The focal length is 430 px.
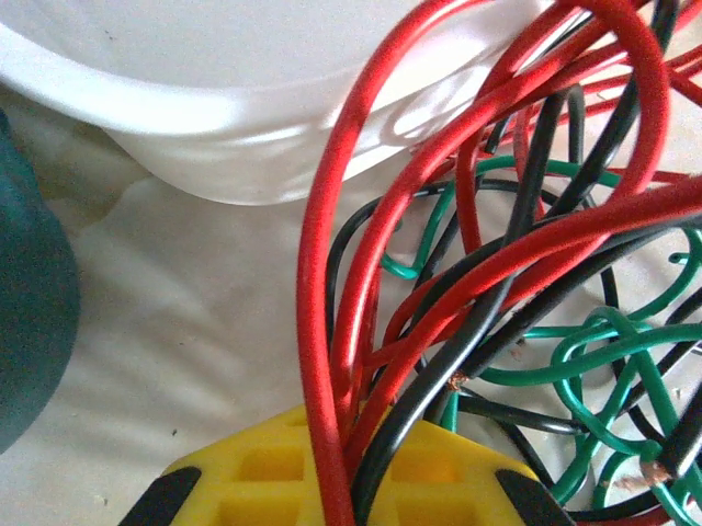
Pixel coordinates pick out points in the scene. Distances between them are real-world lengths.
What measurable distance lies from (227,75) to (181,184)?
3.8 centimetres

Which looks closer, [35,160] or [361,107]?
[361,107]

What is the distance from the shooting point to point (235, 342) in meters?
0.111

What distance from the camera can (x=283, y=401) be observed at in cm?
10.9

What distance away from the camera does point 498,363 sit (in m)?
0.116

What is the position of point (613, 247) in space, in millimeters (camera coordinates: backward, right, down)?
(-60, 38, -3)

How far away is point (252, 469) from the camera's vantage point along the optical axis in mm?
71

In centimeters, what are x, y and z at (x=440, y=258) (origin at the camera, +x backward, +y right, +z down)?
(-11.5, 2.6, -0.2)

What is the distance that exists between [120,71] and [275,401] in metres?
0.100

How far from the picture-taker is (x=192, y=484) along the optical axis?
0.060 metres

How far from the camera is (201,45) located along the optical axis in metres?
0.125

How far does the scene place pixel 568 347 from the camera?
10.9 centimetres

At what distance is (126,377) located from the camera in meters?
0.106

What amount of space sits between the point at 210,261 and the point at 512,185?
0.088 metres

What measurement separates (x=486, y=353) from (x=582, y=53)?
0.047m

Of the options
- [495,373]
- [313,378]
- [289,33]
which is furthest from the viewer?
[289,33]

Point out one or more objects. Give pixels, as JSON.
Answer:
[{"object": "white plastic tray", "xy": [219, 132]}]
